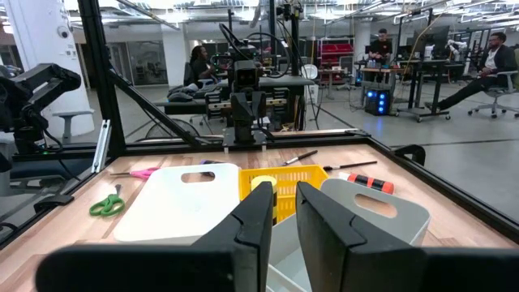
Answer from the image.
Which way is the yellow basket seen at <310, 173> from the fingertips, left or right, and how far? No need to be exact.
9 cm to the right or so.
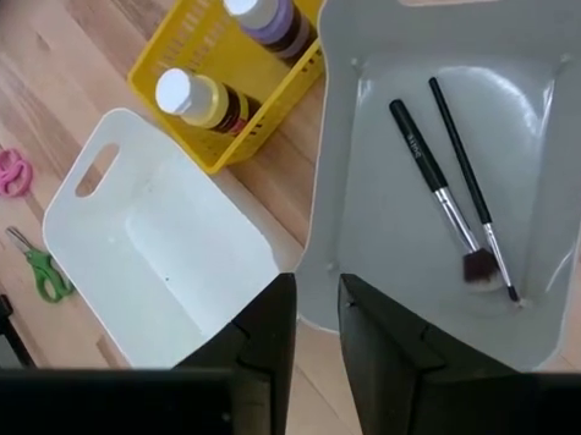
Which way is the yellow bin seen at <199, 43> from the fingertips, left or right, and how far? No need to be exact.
8 cm to the left or so.
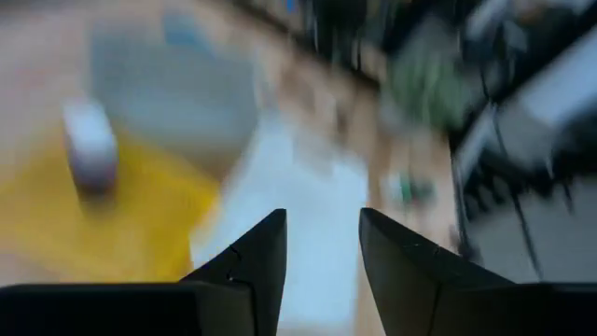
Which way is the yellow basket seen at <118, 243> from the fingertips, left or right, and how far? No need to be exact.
18 cm to the left or so.
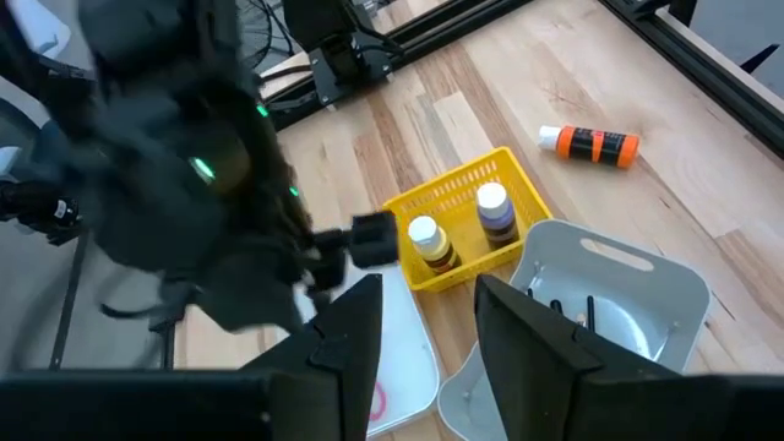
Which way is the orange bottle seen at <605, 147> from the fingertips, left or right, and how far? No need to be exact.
21 cm to the right or so.
